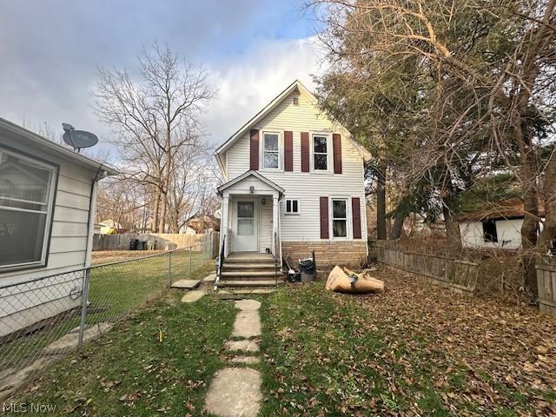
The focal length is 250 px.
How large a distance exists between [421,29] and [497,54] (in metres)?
1.78

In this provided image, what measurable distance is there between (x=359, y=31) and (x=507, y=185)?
18.0 feet

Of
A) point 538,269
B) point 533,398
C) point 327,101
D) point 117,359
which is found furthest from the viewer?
point 327,101

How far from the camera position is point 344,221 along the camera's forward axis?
34.7 feet

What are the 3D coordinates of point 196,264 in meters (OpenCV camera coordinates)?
(-3.71, 2.56, 11.38)

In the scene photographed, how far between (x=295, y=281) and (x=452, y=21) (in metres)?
7.69

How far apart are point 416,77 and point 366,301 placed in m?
6.00

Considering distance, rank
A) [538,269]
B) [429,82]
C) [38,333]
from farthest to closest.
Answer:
1. [429,82]
2. [538,269]
3. [38,333]

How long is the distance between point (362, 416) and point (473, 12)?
25.2 feet

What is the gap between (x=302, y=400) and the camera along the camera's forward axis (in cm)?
244

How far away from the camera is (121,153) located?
2227 cm

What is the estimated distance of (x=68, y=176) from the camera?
14.9 feet

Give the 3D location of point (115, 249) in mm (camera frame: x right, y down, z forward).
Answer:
(-13187, 3359, 20281)

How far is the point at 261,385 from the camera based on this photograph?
8.79 feet

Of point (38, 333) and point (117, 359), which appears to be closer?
point (117, 359)

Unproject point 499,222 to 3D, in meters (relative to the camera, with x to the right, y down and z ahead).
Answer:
(14.53, 0.94, 16.31)

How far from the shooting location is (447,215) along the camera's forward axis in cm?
959

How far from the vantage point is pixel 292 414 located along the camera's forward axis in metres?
2.25

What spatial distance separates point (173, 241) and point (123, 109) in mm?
12047

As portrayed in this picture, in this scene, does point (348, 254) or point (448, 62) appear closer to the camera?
point (448, 62)

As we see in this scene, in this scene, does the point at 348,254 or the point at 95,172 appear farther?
the point at 348,254

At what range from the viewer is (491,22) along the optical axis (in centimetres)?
555

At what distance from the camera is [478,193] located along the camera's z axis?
8.37 metres
